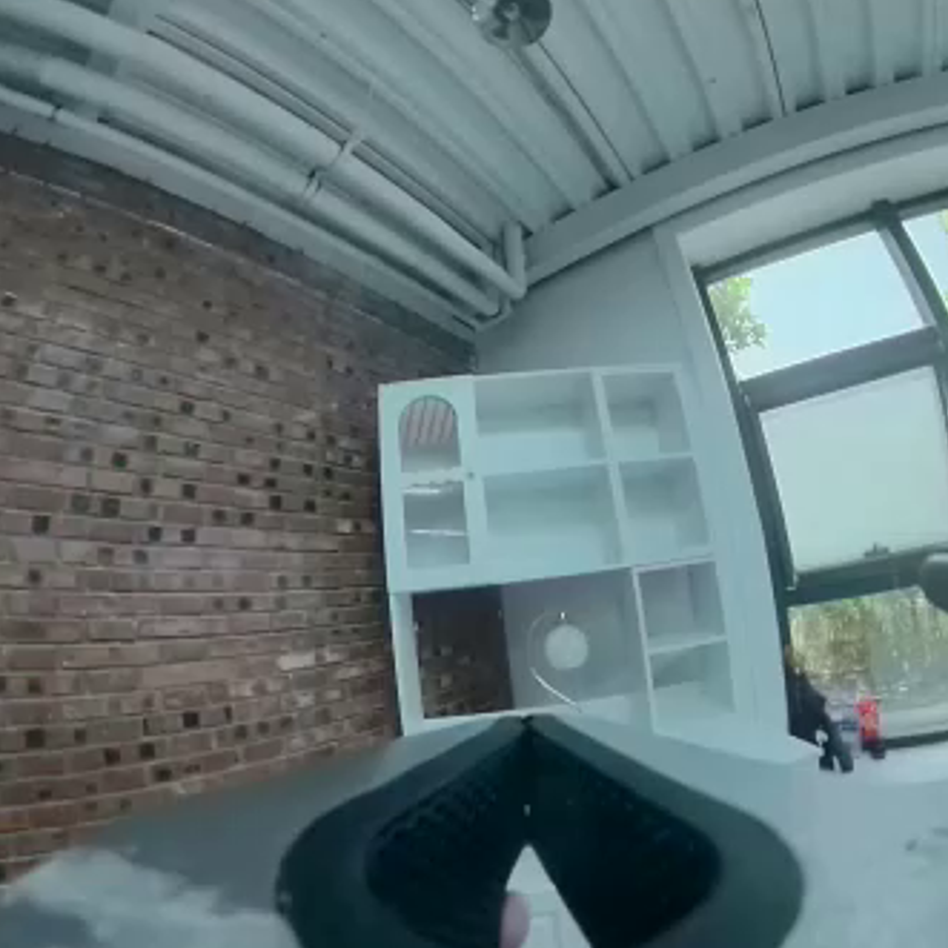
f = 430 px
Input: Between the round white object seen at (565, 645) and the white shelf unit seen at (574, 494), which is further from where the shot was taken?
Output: I'd go with the white shelf unit.
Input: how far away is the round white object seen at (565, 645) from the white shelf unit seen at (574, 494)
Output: Estimated: 51.9 centimetres.
